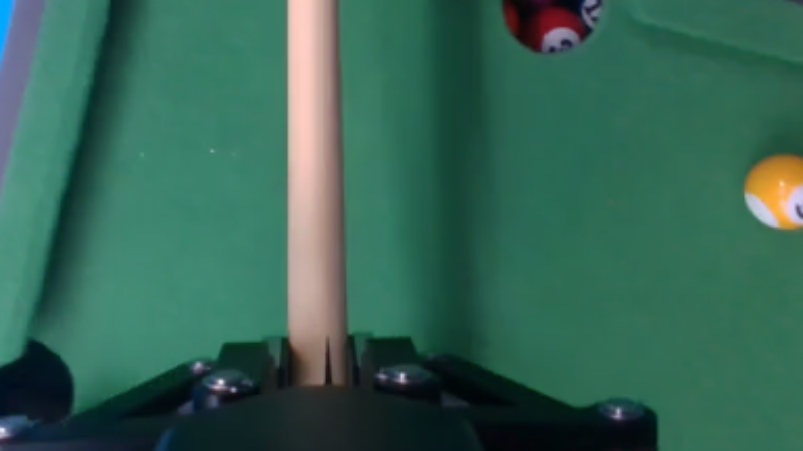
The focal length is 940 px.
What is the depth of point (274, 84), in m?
0.32
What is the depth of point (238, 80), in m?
0.32
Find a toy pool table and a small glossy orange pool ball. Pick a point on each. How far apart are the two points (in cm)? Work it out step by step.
Toy pool table: pixel (432, 247), depth ≈ 33.3 cm
Small glossy orange pool ball: pixel (789, 195), depth ≈ 31.5 cm
Offset in the image plane ≈ 11.8 cm
Depth offset = 33.3 − 31.5 = 1.8 cm
Straight-line distance = √(offset in the image plane² + depth offset²) = √(11.8² + 1.8²) = 11.9 cm
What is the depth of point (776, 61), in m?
0.33
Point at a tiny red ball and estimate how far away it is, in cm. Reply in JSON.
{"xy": [557, 17], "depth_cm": 35.2}
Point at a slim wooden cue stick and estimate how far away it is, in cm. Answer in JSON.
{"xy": [309, 40], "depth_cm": 18.5}
